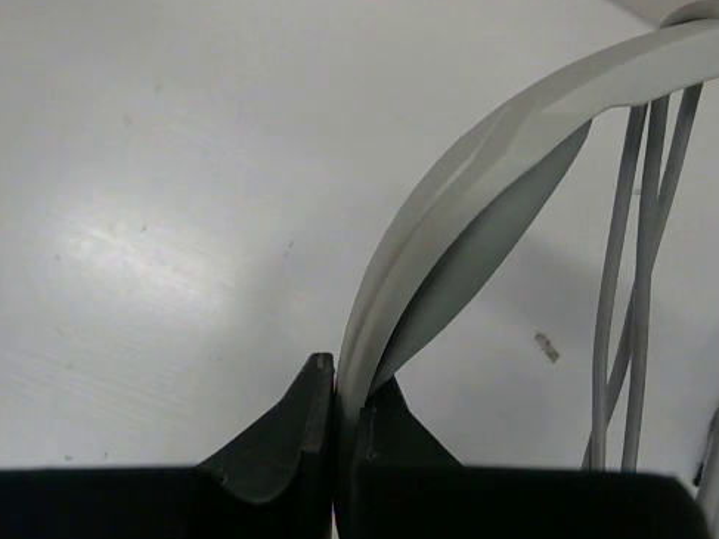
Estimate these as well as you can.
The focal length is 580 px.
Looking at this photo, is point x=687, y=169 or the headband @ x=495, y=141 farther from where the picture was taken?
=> Point x=687, y=169 is more distant.
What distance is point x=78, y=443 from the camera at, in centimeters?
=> That's 43.2 centimeters.
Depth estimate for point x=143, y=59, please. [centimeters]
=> 45.3 centimeters.
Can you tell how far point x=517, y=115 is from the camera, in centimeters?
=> About 10.6 centimeters from the camera.
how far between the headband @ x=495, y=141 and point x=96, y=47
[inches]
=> Looks like 17.0 inches.
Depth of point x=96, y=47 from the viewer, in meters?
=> Somewhere near 0.447 meters.
